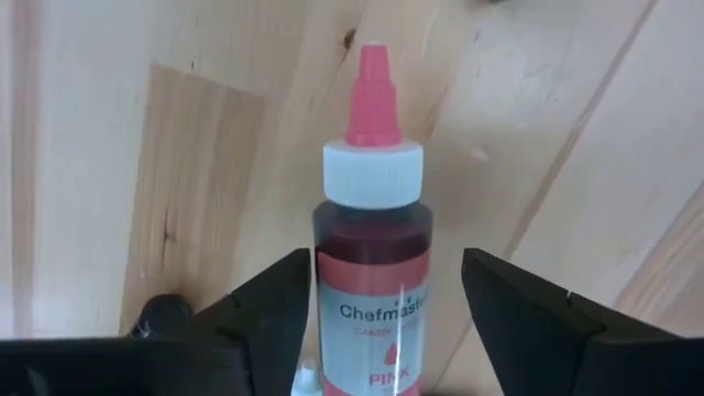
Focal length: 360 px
Tool tip up/down in camera frame to the pink food coloring bottle @ [372, 252]:
Up
depth reading for the pink food coloring bottle @ [372, 252]:
4 inches
